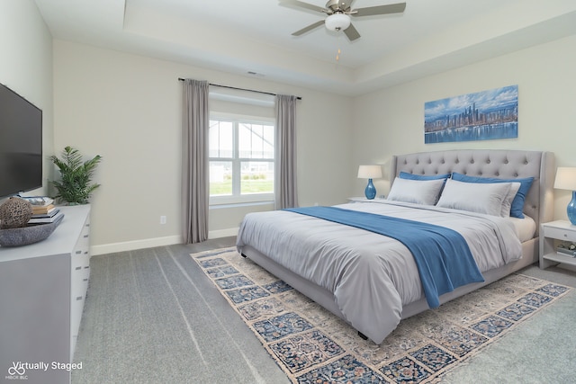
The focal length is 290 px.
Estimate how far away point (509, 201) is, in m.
3.205
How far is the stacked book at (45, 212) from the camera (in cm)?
170.2
